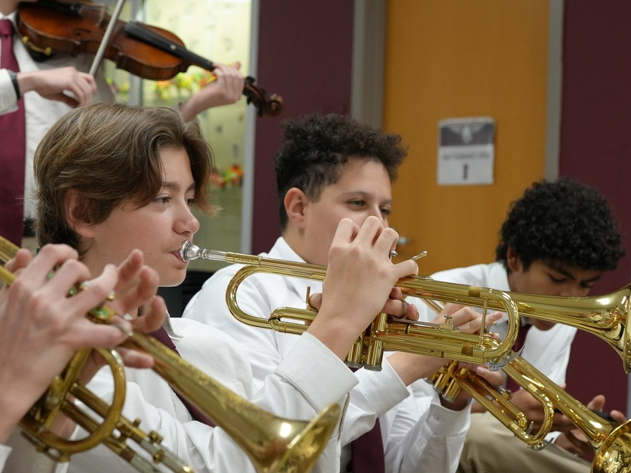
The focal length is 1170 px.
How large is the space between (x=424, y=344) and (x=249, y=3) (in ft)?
12.6

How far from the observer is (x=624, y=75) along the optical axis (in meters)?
3.97

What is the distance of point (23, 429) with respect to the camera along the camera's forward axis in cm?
117

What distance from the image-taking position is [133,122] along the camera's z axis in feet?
5.60

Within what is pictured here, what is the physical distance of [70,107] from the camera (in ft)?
9.67

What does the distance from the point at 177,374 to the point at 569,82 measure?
3.22 meters

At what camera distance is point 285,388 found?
4.97 feet

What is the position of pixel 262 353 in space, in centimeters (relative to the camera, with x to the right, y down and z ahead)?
(-9, 21, 205)

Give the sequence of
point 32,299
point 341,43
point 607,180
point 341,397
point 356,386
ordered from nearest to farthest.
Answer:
point 32,299, point 341,397, point 356,386, point 607,180, point 341,43

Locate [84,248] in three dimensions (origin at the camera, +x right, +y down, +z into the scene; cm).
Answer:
(-34, 2, 171)

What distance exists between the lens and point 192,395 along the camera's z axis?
3.90ft

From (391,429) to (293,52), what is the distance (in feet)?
10.1

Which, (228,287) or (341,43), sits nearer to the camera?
(228,287)

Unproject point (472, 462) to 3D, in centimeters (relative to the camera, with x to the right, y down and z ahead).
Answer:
(35, 50, 258)

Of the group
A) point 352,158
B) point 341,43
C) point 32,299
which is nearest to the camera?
point 32,299

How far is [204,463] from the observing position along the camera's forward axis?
141cm

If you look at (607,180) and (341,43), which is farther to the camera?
(341,43)

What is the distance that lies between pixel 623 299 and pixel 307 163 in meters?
0.76

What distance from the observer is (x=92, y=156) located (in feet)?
5.53

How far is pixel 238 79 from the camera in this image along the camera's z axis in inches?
130

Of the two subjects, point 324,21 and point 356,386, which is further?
point 324,21

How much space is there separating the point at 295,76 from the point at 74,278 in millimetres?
4102

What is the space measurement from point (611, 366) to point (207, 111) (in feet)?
8.31
